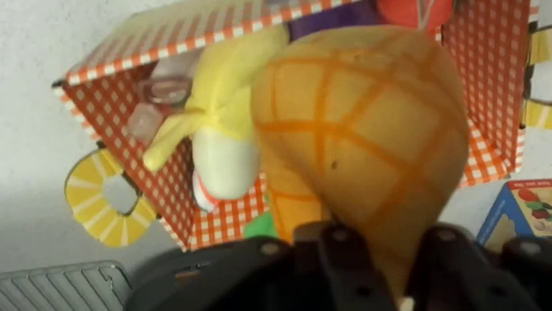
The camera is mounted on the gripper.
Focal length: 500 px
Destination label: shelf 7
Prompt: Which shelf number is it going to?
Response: It is going to shelf 7.

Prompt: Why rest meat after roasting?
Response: So it keeps its juices

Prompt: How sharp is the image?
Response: Somewhat blurry and soft

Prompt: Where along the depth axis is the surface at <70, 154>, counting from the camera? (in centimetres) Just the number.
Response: 44.2

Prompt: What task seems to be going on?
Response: Moving a soft toy at a box

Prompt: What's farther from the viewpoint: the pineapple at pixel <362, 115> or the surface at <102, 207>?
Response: surface at <102, 207>

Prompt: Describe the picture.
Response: A dark gripper is at a plump orange toy with crisscross lines, above a checkered box holding other colorful soft items on a pale surface.

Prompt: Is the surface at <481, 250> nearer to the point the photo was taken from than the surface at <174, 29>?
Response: Yes

